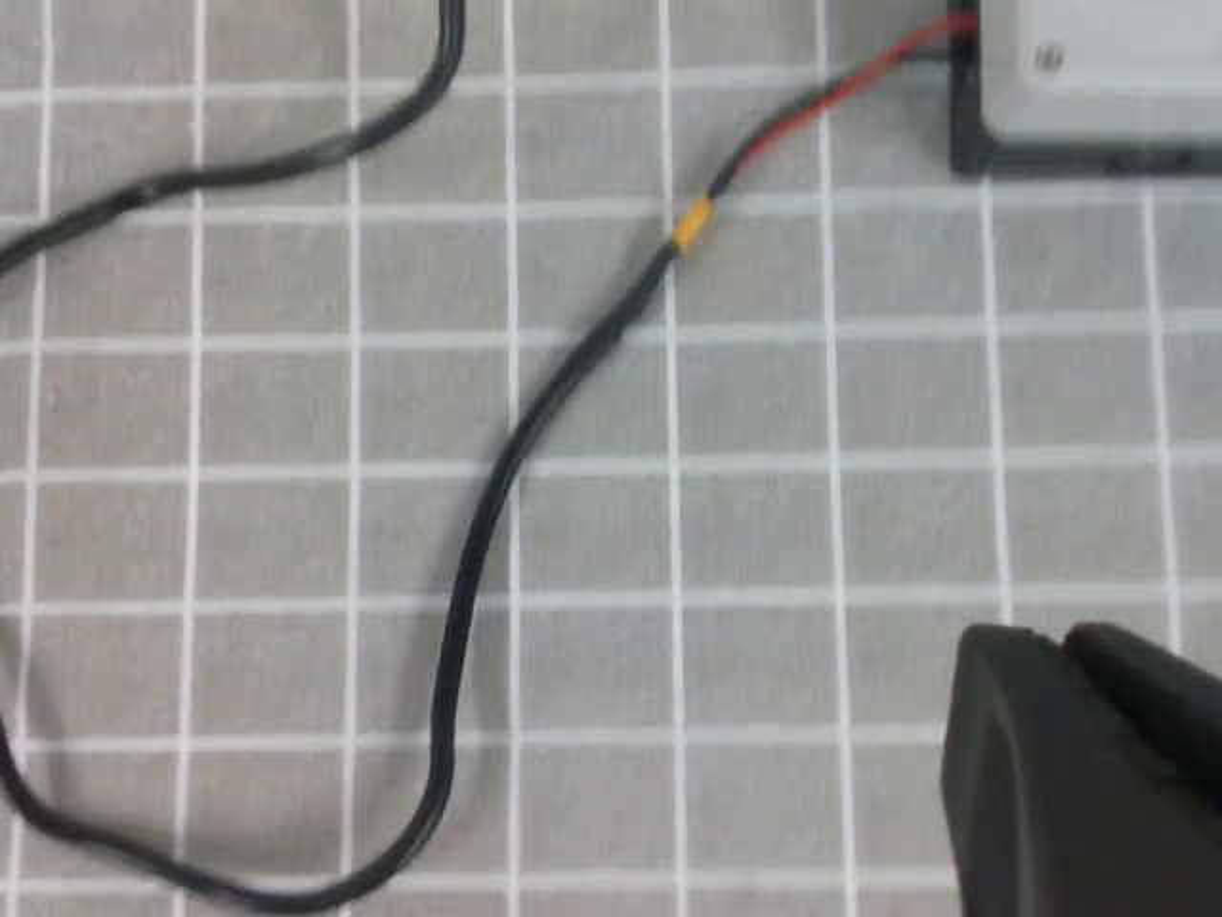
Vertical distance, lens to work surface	34.7 centimeters.
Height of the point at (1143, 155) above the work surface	2.1 centimeters.
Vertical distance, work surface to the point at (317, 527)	0.0 centimeters.
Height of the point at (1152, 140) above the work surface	3.3 centimeters.
